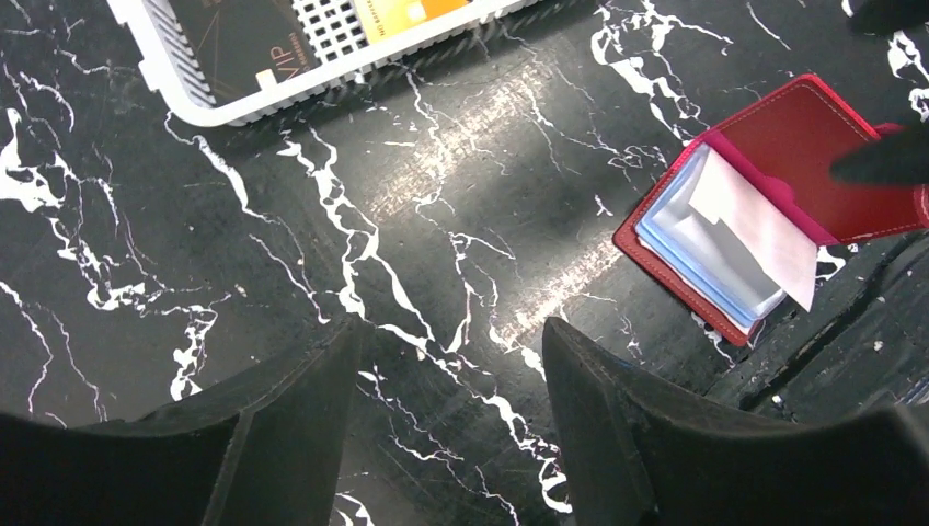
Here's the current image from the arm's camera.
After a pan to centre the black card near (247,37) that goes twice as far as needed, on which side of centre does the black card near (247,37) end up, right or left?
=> right
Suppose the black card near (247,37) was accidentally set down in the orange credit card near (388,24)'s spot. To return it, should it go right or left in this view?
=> left
